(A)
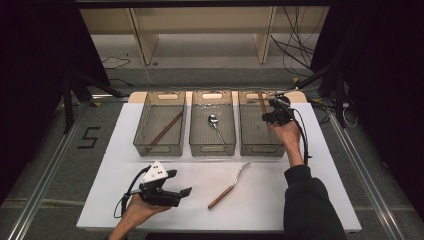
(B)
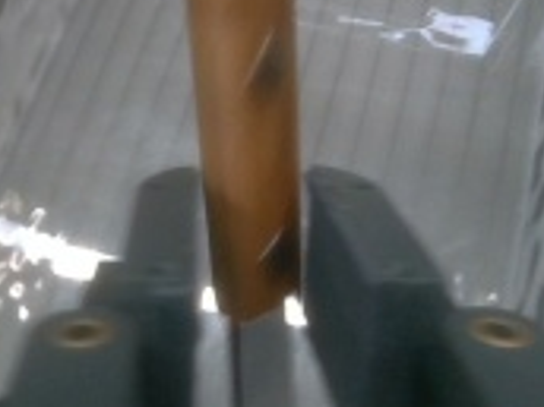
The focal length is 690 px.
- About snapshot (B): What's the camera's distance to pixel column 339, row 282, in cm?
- 8.7 cm
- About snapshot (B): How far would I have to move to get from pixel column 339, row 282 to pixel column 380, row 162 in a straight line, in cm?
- 12.3 cm
